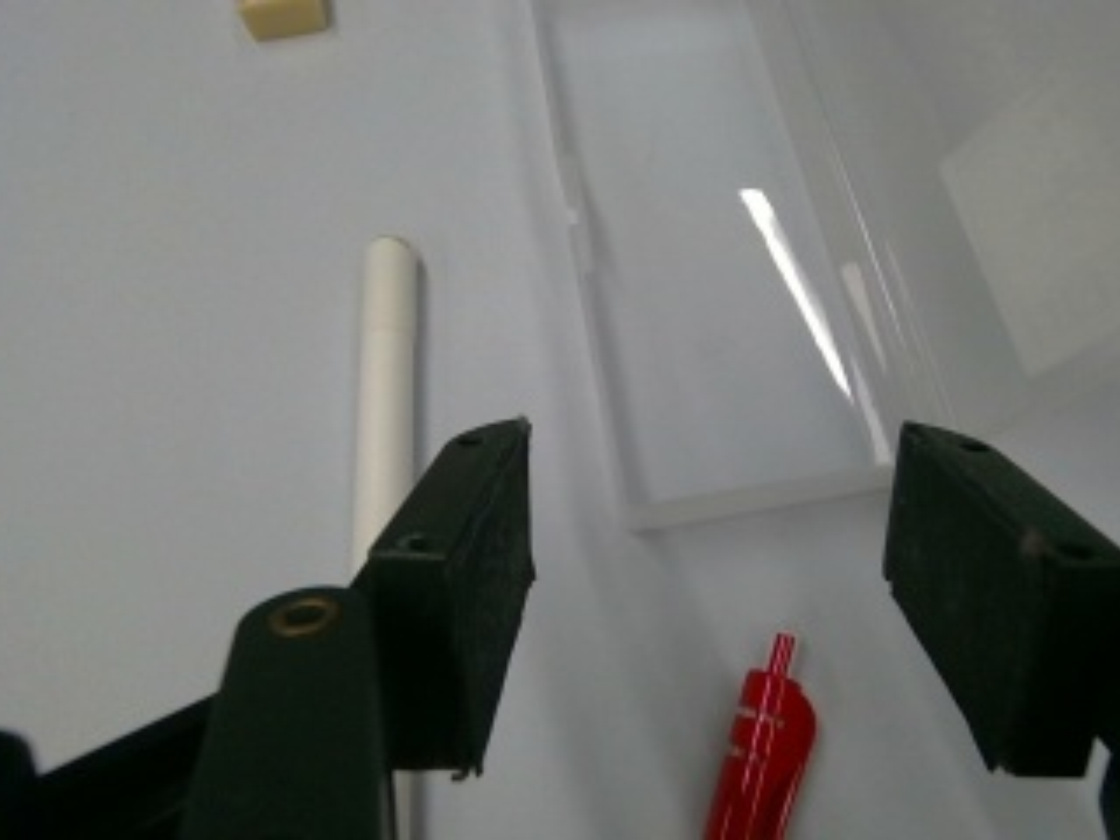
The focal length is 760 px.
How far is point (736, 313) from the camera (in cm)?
19.8
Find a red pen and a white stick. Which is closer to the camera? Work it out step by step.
Red pen: at (775, 729), depth ≈ 15.3 cm
White stick: at (386, 334), depth ≈ 18.5 cm
Comparison: 15.3 < 18.5
Answer: red pen
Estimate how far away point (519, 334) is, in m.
0.20
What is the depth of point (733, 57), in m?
0.23
